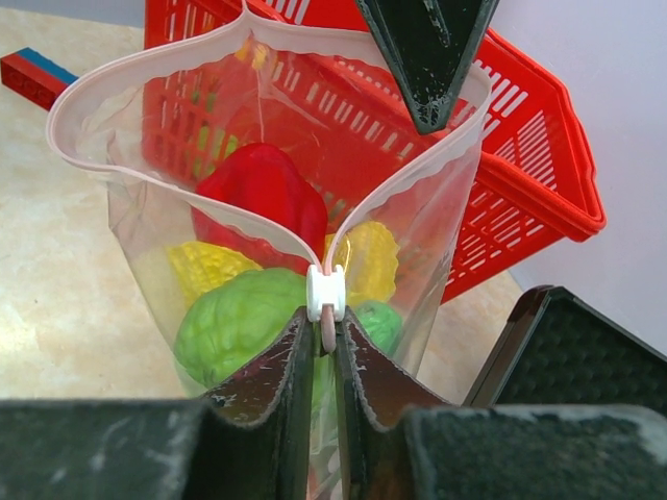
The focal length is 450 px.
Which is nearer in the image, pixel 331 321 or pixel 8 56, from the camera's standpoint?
pixel 331 321

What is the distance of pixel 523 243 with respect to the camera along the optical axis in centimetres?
42.2

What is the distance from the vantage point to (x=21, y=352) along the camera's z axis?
34.5cm

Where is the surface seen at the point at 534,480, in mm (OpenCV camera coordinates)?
(14, 16, 30)

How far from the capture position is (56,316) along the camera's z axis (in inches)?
14.64

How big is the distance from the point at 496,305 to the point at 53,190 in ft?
1.886

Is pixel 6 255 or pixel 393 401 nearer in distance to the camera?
pixel 393 401

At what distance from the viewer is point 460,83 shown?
0.591ft

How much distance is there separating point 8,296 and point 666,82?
75.7 cm

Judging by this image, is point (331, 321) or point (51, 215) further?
point (51, 215)

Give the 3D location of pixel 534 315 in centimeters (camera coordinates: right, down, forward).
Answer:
(18.0, 5.8, 40.0)

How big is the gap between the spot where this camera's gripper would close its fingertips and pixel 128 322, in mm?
307

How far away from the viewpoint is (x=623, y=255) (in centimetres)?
62.8

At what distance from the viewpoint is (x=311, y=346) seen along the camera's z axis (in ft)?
0.398

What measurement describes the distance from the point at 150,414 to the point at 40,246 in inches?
17.42

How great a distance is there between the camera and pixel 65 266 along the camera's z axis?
39.9 cm

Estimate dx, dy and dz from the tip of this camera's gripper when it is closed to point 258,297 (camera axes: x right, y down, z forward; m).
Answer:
(-0.027, -0.003, 0.030)

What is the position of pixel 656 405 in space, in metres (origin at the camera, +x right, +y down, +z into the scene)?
(0.316, 0.153, 0.433)

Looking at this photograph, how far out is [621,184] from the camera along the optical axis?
2.029ft

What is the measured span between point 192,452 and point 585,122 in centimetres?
74.1

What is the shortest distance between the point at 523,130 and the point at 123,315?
0.540 metres

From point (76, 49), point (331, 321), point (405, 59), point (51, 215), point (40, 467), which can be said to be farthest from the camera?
point (76, 49)

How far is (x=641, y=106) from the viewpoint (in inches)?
23.15

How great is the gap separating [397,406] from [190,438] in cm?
4.6

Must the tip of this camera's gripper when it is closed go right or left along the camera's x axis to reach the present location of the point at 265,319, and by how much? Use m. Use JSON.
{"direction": "left", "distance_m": 0.024}

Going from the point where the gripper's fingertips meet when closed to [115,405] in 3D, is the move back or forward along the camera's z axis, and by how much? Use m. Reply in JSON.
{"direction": "back", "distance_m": 0.115}

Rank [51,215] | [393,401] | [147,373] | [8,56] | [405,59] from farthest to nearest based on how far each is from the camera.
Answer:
[8,56] → [51,215] → [147,373] → [405,59] → [393,401]
